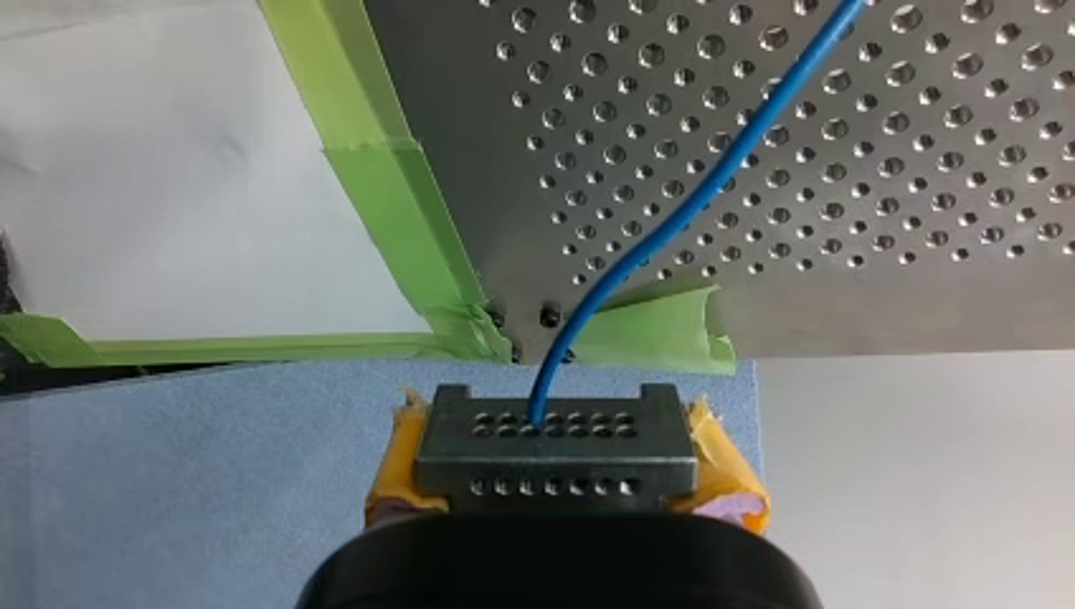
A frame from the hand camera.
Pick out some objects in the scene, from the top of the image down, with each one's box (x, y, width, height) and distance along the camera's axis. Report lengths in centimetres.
1. perforated metal plate: [368, 0, 707, 360]; 29.6 cm
2. green tape: [261, 0, 150, 150]; 28.5 cm
3. white paper sheet: [0, 3, 428, 337]; 35.7 cm
4. green tape: [325, 145, 159, 170]; 33.8 cm
5. green tape: [573, 287, 162, 86]; 36.9 cm
6. green tape: [426, 304, 86, 59]; 41.1 cm
7. green tape: [0, 315, 104, 53]; 49.9 cm
8. green tape: [94, 332, 375, 33]; 45.4 cm
9. blue fabric mat: [0, 360, 761, 249]; 52.0 cm

